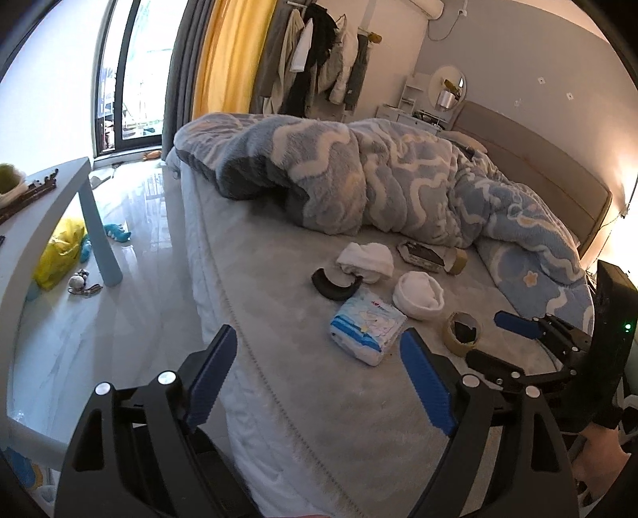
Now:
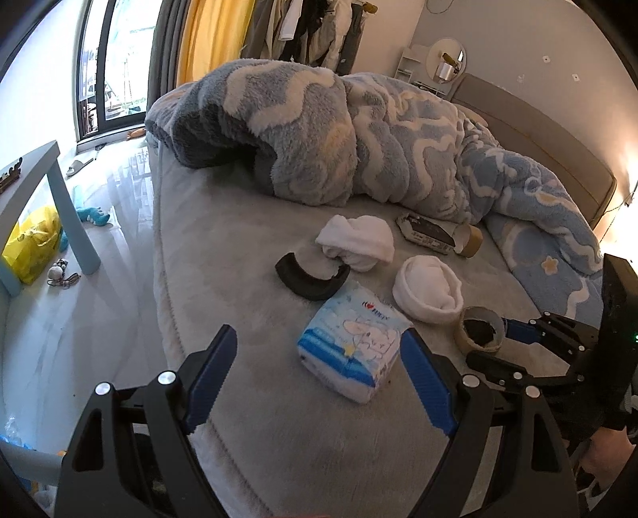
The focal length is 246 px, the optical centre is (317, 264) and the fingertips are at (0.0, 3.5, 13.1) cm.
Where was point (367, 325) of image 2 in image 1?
[375, 315]
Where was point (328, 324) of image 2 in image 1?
[349, 312]
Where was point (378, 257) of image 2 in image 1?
[381, 272]
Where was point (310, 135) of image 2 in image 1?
[333, 183]
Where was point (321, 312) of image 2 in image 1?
[344, 306]
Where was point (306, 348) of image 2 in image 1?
[336, 326]
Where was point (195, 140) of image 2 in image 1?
[243, 179]
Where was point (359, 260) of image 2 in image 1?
[368, 274]
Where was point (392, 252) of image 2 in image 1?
[392, 268]
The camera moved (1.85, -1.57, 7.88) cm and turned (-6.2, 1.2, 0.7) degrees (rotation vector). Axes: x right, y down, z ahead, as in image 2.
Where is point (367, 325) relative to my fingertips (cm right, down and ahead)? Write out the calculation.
Same point in image 1: (375, 315)
Lens distortion: small
Corrected for the turn = (375, 315) rotated by (6.2, -1.2, -0.7) degrees = (369, 287)
Disparity in y = 287 − 325 = -38 px
Pixels from centre = 287 − 264 = 23 px
Depth = (focal length × move down − pixels from centre × move ahead) / disparity = (246 × (-1.57) − 23 × 7.88) / (-38) = (-386.22 − 181.24) / (-38) = -567.46 / (-38) = 14.9 cm
Right of the camera ≈ 3.2 cm
Down from the camera ≈ 3.9 cm
From the fingertips = (right, down, depth) − fingertips = (3.2, 3.9, 14.9) − (0.0, 3.5, 13.1) = (3.2, 0.4, 1.8) cm
Between the fingers? no
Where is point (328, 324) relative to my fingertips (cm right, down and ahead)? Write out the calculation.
Same point in image 1: (349, 312)
Lens distortion: small
Corrected for the turn = (349, 312) rotated by (6.2, -1.2, -0.7) degrees = (344, 284)
Disparity in y = 284 − 324 = -40 px
Pixels from centre = 284 − 264 = 20 px
Depth = (focal length × move down − pixels from centre × move ahead) / disparity = (246 × (-1.57) − 20 × 7.88) / (-40) = (-386.22 − 157.6) / (-40) = -543.82 / (-40) = 13.6 cm
Right of the camera = (x − centre x) × depth / focal length = (328 − 317) × 13.6 / 246 = 0.6 cm
Down from the camera = (y − centre y) × depth / focal length = (324 − 264) × 13.6 / 246 = 3.3 cm
From the fingertips = (right, down, depth) − fingertips = (0.6, 3.3, 13.6) − (0.0, 3.5, 13.1) = (0.6, -0.2, 0.5) cm
Between the fingers? maybe
